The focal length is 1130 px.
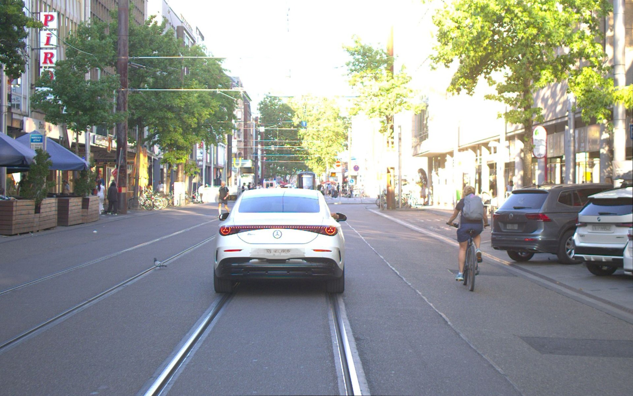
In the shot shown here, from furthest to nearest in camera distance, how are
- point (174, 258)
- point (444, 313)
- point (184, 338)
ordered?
point (174, 258) > point (444, 313) > point (184, 338)

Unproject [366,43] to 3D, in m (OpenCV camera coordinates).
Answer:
(3.42, -9.90, 74.70)

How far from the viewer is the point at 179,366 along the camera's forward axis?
954 centimetres

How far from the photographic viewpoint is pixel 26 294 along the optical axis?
15662 millimetres

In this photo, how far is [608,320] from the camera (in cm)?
1389

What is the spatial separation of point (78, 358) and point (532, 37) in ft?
69.2

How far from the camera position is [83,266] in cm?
2088

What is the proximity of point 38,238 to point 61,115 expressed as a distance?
17.3m

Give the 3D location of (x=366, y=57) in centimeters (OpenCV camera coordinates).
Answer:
(347, -906, 7545)

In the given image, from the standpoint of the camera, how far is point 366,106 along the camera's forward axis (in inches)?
2937

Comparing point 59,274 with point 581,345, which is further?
point 59,274

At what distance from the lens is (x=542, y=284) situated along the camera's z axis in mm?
18965

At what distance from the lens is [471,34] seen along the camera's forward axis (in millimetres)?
27565

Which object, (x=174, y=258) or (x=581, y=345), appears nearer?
(x=581, y=345)

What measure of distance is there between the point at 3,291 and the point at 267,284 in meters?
4.05

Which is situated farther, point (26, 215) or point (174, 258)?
point (26, 215)

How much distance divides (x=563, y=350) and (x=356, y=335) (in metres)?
2.07

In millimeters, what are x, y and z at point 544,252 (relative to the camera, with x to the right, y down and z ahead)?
(4738, 1192, 23236)

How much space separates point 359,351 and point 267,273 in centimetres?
437

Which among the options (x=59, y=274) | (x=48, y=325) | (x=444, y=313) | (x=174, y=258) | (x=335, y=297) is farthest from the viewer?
(x=174, y=258)

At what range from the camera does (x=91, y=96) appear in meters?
45.9

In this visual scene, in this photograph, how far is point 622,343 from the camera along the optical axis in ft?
38.8

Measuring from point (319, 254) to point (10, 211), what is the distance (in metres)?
19.3
